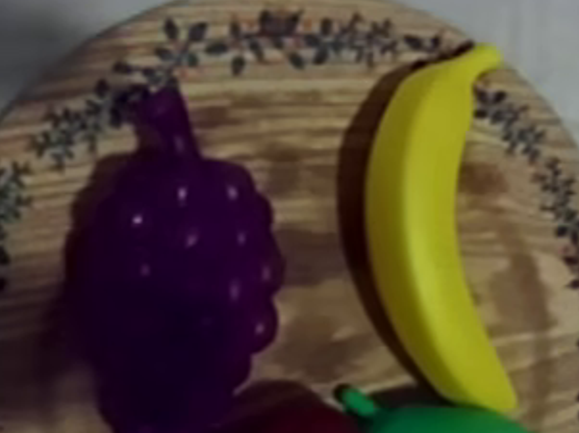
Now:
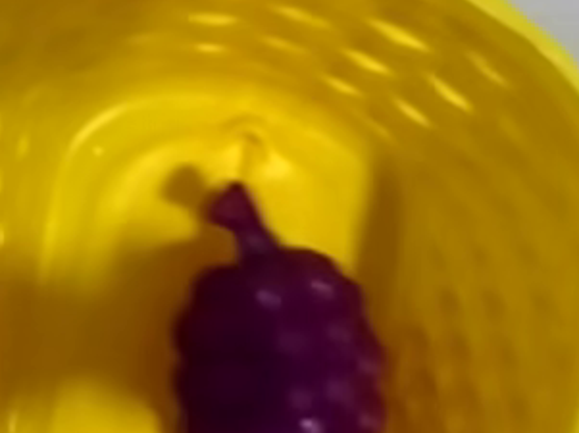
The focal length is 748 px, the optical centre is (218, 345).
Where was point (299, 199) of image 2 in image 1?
out of view
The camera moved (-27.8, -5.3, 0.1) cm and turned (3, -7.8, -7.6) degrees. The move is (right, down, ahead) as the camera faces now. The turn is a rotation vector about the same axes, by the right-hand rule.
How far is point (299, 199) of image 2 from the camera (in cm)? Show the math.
Same point in image 1: out of view, so can't triangulate
Estimated depth ~ 26.5 cm
